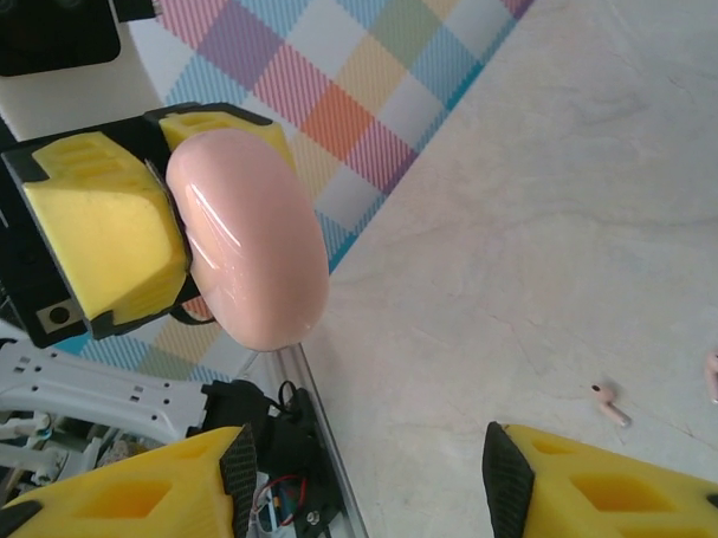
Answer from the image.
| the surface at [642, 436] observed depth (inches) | 11 |
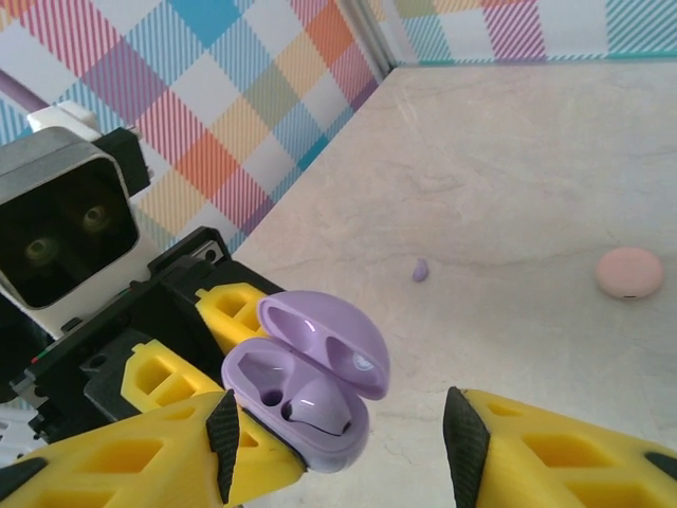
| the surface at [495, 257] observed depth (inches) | 18 |
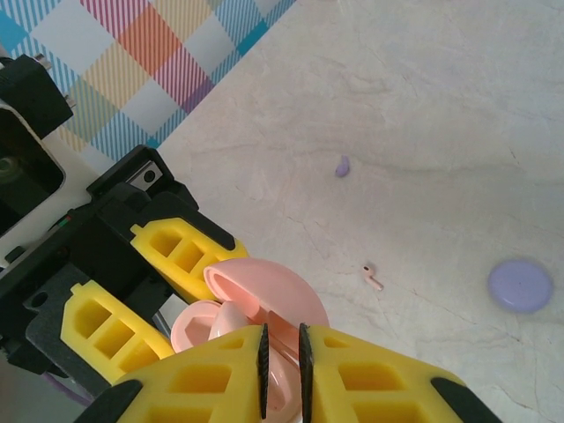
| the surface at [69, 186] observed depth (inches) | 5 |
